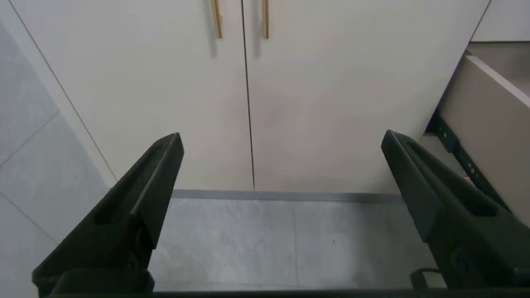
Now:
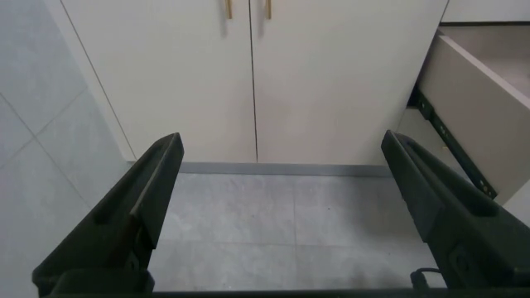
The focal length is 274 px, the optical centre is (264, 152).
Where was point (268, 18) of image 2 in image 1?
[266, 38]
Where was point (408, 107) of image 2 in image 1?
[427, 132]
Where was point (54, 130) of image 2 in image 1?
[13, 167]
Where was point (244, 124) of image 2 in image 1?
[239, 151]
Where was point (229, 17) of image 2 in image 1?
[219, 37]
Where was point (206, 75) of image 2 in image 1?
[194, 99]
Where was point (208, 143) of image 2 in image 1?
[199, 171]
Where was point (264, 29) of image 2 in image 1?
[261, 50]
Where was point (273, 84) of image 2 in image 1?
[272, 109]
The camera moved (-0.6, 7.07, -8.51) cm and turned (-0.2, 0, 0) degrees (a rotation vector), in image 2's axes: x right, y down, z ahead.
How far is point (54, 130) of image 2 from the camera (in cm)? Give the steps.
Same point in image 1: (13, 167)
Lens distortion: small
Without the rotation = (13, 167) rotated by (0.2, 0, 0) degrees = (13, 166)
Parallax in x = 13 - 54 = -41 px
Pixels from centre = 13 - 264 = -251 px
Depth = (focal length * move right - pixels from centre * move ahead) / parallax = (274 * (-0.6) - (-251) * (-8.51)) / (-41) = (-164.4 - 2136.01) / (-41) = -2300.41 / (-41) = 56.1 cm
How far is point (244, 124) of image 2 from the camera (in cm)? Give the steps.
Same point in image 1: (239, 151)
Lens distortion: small
Without the rotation = (239, 151) rotated by (0.2, 0, 0) degrees = (239, 150)
Parallax in y = 150 - 124 = 26 px
Pixels from centre = 150 - 152 = -2 px
Depth = (focal length * move down - pixels from centre * move ahead) / parallax = (274 * 7.07 - (-2) * (-8.51)) / 26 = (1937.18 - 17.02) / 26 = 1920.16 / 26 = 73.9 cm
